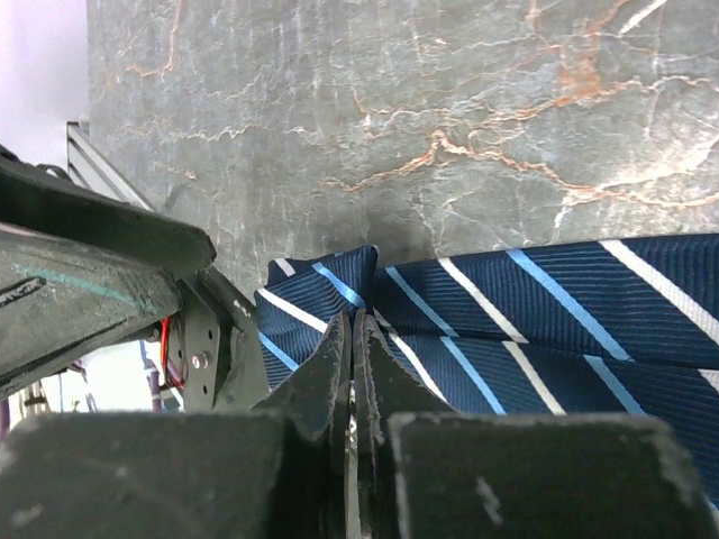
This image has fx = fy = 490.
- How far back from the lens is pixel (226, 144)?
(A) 143 millimetres (B) 260 millimetres
- (B)
- Camera distance of pixel (566, 334)?
(A) 26 millimetres (B) 12 millimetres (C) 122 millimetres (D) 56 millimetres
- (C)
- Which one's further back, pixel (233, 91) or pixel (66, 276)?
(A) pixel (233, 91) (B) pixel (66, 276)
- (A)
- In this picture, how far from the camera is pixel (451, 376)?
(A) 69 millimetres (B) 146 millimetres
- (B)
